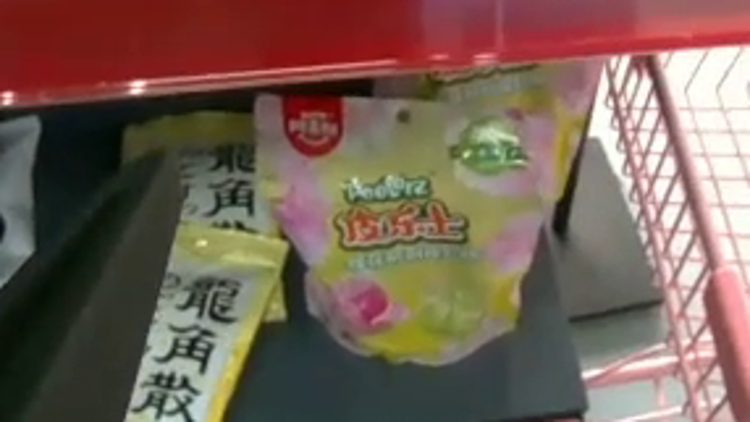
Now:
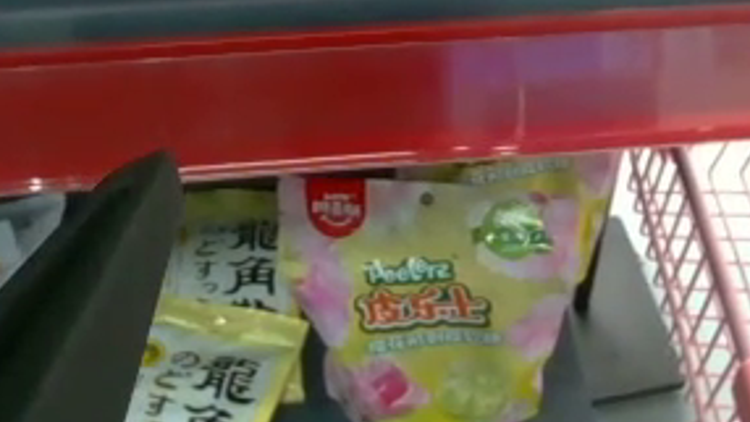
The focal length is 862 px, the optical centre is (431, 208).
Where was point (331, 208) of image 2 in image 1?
[308, 127]
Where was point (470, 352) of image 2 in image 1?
[448, 268]
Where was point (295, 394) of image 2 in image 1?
[276, 313]
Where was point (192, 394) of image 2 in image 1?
[176, 314]
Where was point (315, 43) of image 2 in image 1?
out of view
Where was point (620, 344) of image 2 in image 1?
[598, 265]
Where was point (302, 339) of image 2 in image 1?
[283, 259]
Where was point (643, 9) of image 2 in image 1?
out of view
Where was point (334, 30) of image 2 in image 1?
out of view
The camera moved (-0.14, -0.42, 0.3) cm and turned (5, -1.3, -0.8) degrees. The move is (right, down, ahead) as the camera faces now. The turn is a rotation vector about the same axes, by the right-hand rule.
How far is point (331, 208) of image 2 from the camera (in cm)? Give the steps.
Same point in image 1: (308, 127)
Lens distortion: small
Corrected for the turn = (308, 127) rotated by (-5, 1.3, 0.8) degrees = (329, 201)
Parallax in y = 201 - 208 = -7 px, too small to triangulate
Estimated depth ≈ 48.0 cm
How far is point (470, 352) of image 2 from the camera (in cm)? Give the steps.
Same point in image 1: (448, 268)
Lens distortion: small
Corrected for the turn = (448, 268) rotated by (-5, 1.3, 0.8) degrees = (466, 345)
Parallax in y = 345 - 352 = -7 px, too small to triangulate
Estimated depth ≈ 51.7 cm
